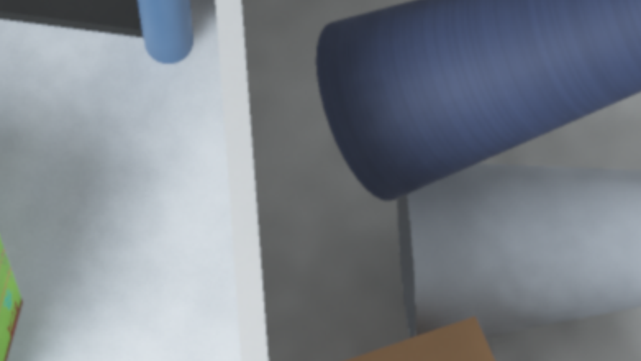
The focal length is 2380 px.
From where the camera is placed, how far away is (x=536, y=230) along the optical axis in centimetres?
83.7

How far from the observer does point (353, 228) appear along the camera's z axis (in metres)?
0.904

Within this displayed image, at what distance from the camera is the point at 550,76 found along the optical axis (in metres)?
0.774

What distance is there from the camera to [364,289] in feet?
2.939
